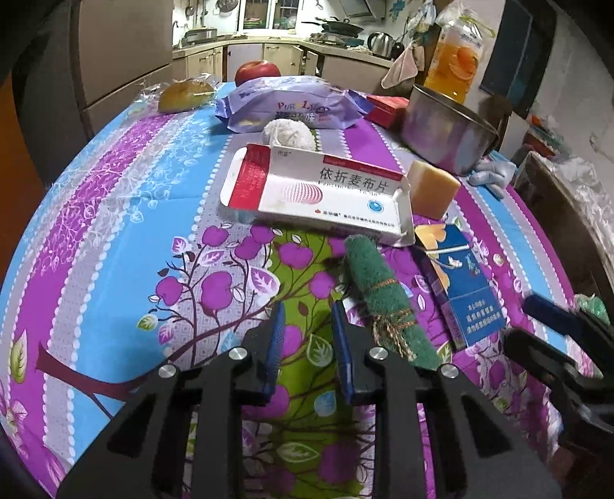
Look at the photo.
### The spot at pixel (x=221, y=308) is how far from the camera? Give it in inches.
4.8 in

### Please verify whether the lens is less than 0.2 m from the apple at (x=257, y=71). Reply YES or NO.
NO

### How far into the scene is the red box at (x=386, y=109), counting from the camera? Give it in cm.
28.7 cm

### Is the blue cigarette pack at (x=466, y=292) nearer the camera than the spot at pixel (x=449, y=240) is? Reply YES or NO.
YES

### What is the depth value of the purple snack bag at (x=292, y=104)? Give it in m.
0.225 m

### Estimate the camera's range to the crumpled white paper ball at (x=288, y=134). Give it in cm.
18.2 cm

